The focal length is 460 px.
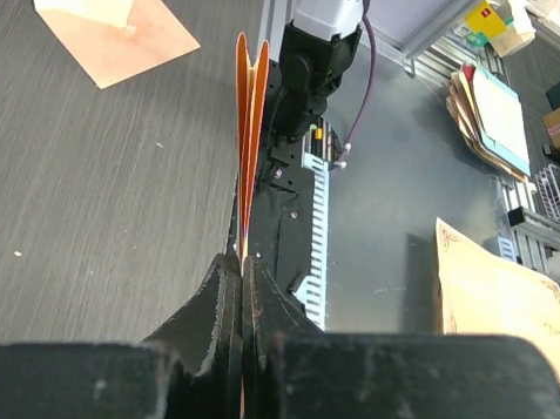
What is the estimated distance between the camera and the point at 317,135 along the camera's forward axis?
642 millimetres

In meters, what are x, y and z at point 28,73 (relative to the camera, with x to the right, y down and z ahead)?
(-0.255, -0.138, 0.449)

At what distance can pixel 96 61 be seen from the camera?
1.628ft

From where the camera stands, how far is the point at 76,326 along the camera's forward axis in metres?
0.380

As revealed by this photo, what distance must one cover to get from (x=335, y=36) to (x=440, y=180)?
0.367m

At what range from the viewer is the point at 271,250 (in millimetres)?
519

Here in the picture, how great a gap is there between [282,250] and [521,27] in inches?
32.49

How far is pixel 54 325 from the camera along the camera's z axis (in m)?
0.370

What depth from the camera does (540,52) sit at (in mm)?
3730

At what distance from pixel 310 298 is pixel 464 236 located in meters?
0.282

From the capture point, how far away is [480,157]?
843 mm

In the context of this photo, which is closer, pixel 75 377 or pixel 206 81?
pixel 75 377

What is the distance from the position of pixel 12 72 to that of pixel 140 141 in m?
0.141

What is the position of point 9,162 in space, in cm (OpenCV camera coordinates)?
(-24.7, -4.3, 40.3)

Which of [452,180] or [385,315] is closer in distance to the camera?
[385,315]

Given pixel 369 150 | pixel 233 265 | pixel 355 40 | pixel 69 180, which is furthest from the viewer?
pixel 369 150

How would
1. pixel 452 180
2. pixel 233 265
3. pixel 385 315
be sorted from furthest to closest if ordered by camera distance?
1. pixel 452 180
2. pixel 385 315
3. pixel 233 265

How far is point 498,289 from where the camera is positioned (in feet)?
2.138

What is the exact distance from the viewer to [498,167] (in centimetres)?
86.0

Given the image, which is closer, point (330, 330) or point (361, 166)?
point (330, 330)

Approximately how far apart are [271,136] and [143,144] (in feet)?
0.542

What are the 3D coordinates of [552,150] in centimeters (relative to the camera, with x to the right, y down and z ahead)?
(175.7, -38.0, 307.3)

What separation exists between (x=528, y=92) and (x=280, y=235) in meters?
3.366
